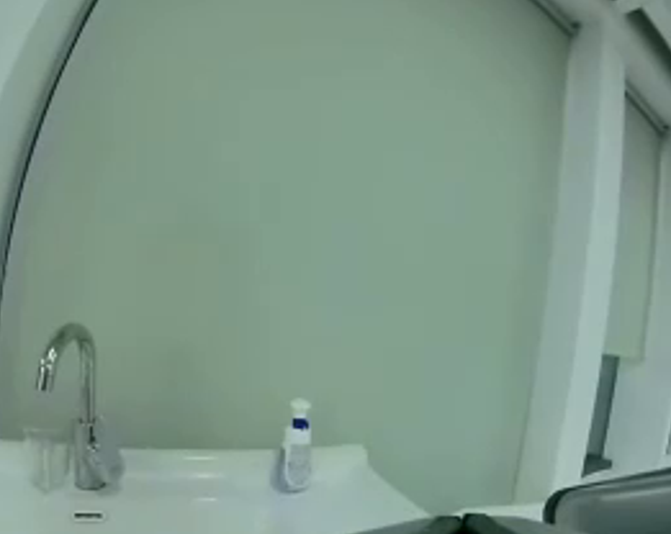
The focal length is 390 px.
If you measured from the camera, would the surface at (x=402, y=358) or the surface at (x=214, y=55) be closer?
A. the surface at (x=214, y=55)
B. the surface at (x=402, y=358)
A.
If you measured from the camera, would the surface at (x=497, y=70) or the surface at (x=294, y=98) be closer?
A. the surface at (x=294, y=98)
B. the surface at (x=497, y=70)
A.
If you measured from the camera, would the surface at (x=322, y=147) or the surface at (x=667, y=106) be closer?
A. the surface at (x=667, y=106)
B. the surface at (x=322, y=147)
B.
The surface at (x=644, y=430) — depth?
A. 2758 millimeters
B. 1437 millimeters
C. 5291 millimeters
B.
